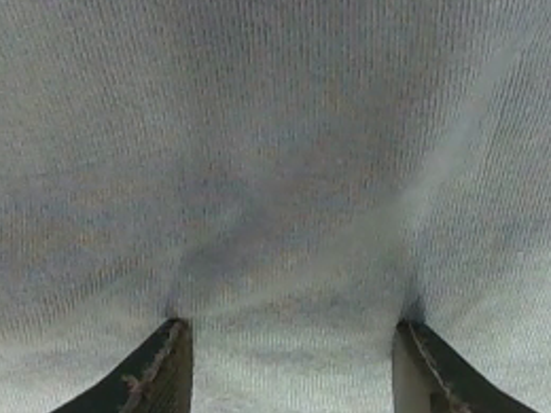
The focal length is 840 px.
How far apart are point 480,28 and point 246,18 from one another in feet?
0.101

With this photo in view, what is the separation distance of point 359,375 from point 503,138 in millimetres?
57

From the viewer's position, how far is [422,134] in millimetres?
120

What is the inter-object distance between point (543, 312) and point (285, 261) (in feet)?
0.153

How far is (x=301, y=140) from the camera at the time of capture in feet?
0.397

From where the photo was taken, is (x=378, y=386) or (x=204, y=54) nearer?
(x=204, y=54)

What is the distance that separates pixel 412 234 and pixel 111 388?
0.053 m

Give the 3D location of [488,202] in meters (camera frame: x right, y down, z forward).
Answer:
(0.033, -0.001, 0.129)

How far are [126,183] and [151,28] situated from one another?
0.084 ft

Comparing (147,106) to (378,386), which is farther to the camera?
(378,386)

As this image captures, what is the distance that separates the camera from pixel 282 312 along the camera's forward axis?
0.143m

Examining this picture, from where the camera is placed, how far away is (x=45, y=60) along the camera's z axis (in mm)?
114

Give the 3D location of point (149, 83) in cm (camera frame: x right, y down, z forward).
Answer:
(-1.7, -1.7, 11.6)

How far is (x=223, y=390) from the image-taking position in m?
0.159

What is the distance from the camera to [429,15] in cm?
10.9

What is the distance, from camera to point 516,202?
0.420 ft

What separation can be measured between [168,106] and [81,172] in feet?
0.059

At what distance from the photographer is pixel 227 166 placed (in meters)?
0.124

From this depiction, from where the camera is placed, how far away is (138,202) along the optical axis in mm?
128

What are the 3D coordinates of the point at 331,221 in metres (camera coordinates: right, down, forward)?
(0.009, 0.002, 0.130)
